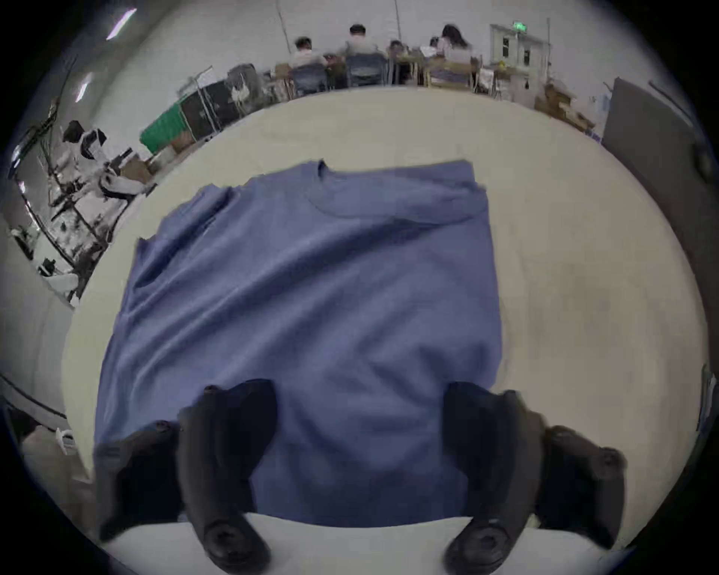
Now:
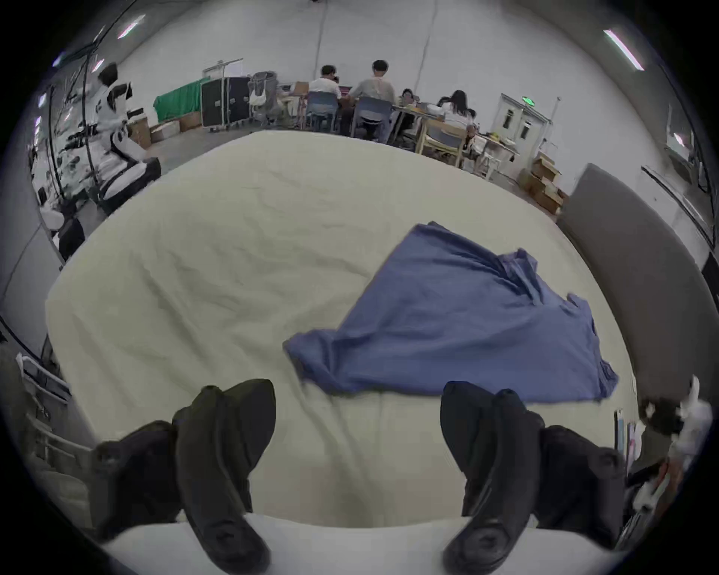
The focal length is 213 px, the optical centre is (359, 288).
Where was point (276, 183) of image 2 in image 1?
[274, 144]
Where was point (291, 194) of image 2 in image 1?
[297, 146]
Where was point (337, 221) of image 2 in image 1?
[382, 158]
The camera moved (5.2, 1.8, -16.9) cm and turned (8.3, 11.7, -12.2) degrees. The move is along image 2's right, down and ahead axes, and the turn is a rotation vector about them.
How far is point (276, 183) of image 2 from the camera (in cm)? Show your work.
Match in image 1: (274, 144)
Lens distortion: too large to triangulate
Estimated depth ≈ 49.4 cm
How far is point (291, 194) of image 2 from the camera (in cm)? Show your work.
Match in image 1: (297, 146)
Lens distortion: too large to triangulate
Estimated depth ≈ 46.5 cm
